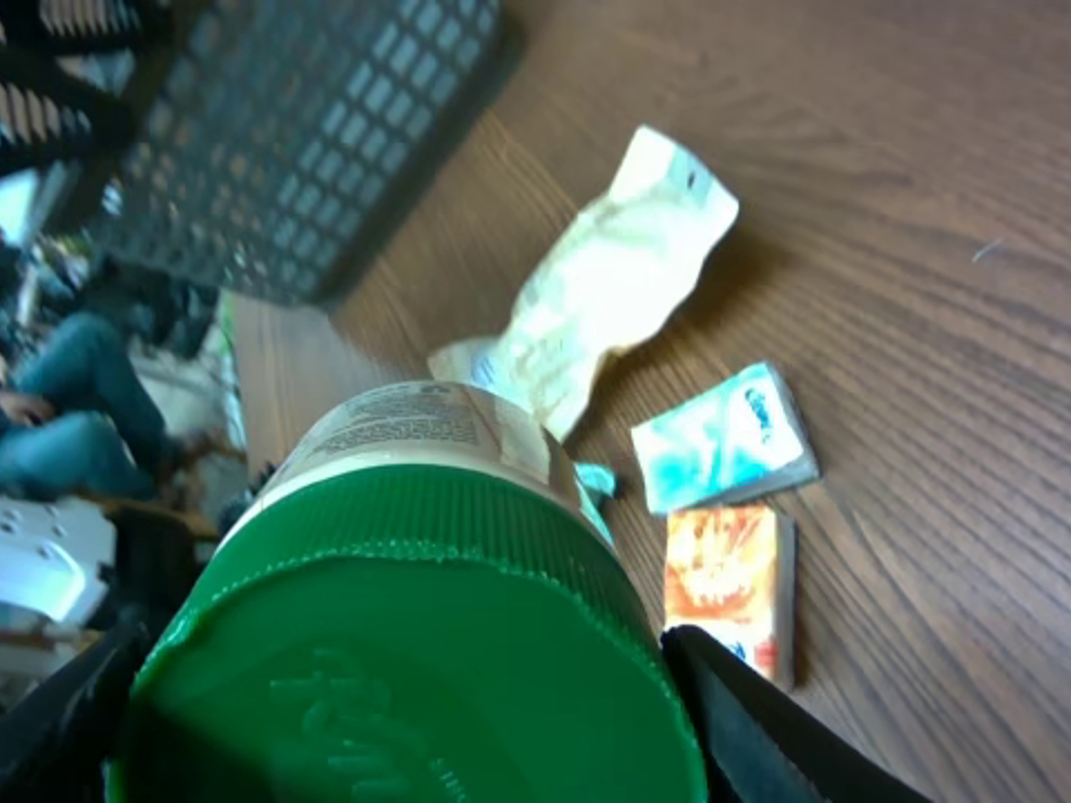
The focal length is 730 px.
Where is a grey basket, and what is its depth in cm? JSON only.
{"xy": [317, 90], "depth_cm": 57.7}
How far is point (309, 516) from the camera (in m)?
0.085
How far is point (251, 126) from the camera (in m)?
0.574
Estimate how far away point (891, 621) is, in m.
0.280
